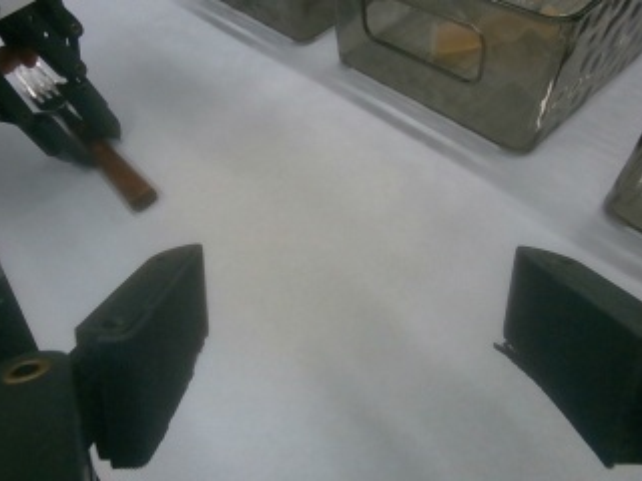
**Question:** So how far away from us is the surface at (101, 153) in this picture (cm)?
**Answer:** I'd say 27.4 centimetres.

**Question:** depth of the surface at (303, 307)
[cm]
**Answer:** 20.2 centimetres.

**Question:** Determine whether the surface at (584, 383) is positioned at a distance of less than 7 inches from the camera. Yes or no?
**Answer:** yes

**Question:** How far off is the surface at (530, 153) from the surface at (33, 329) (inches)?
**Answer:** My estimate is 10.8 inches.

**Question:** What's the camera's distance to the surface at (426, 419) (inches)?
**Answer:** It's about 6.6 inches away.

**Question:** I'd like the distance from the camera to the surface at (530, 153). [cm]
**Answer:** Depth: 23.8 centimetres.

